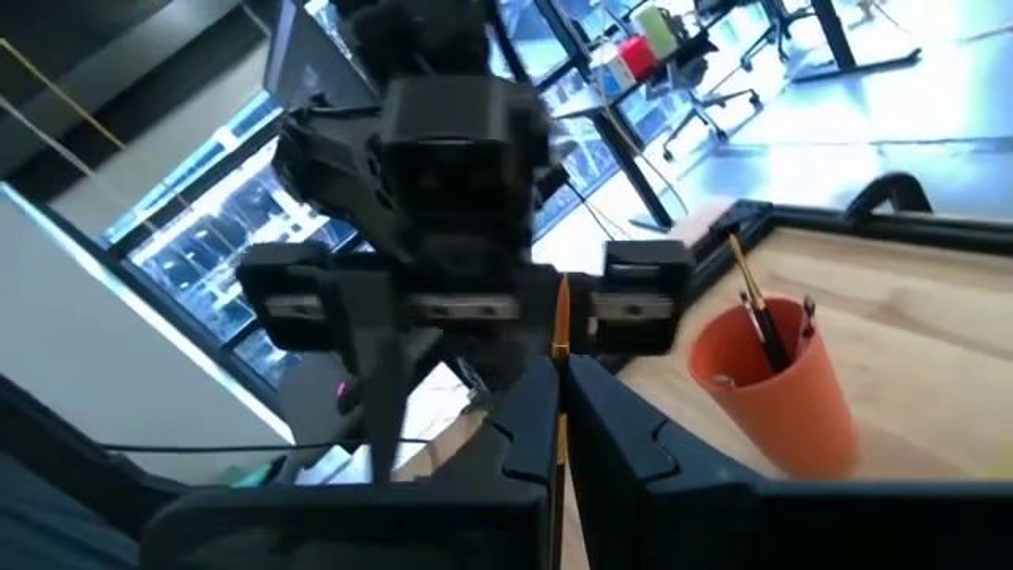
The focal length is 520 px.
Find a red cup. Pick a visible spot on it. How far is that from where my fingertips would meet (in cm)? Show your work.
Where the fingertips would meet: at (567, 372), depth ≈ 10.9 cm
Red cup: at (776, 388), depth ≈ 30.3 cm
Ahead = object depth − fingertip depth = 30.3 − 10.9 = 19.4 cm
Right of the fingertips ≈ 14.3 cm
Down from the fingertips ≈ 4.3 cm
Straight-line distance = √(ahead² + right² + down²) = √(19.4² + 14.3² + 4.3²) = 24.5 cm
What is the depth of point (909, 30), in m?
2.701
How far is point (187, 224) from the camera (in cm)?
320.0
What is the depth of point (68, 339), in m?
2.905
